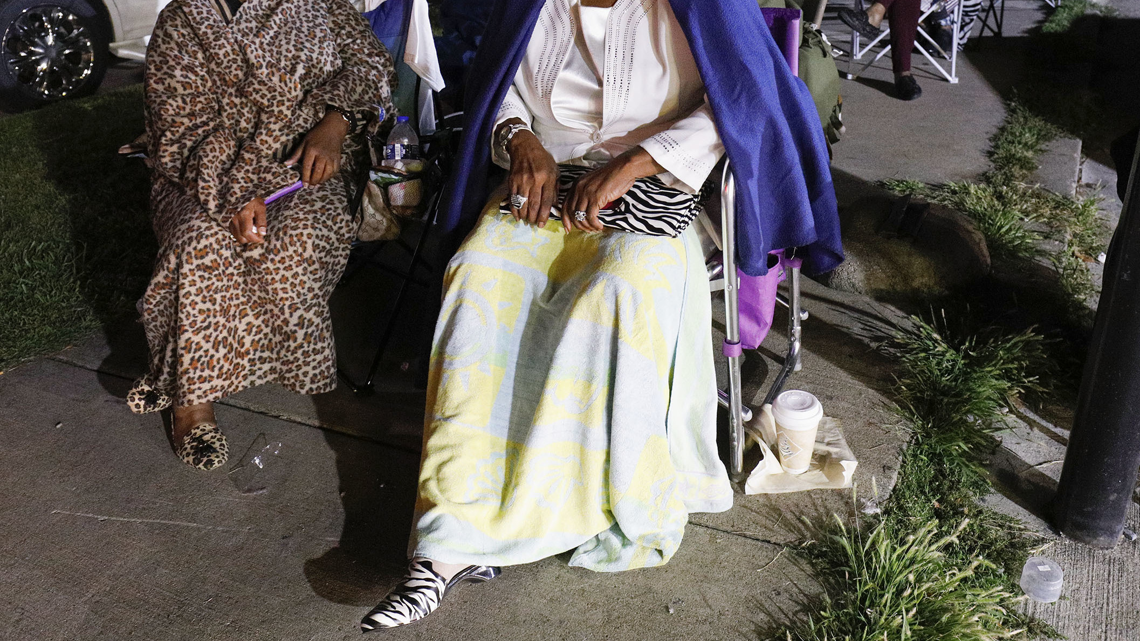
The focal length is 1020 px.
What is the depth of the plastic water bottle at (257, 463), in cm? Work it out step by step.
Edge pixels: (279, 442), (240, 492)
Real size ≈ 17.1 cm
Size in pixels = √((279 − 240)² + (492 − 442)²) = 63 px
Distance from the camera = focal length × real size / size in pixels = 1020 × 17.1 / 63 = 276.9 cm
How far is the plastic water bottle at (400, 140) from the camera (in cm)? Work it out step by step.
Edge pixels: (400, 115), (400, 171)
Real size ≈ 16.4 cm
Size in pixels = 171 − 115 = 56 px
Distance from the camera = focal length × real size / size in pixels = 1020 × 16.4 / 56 = 298.7 cm
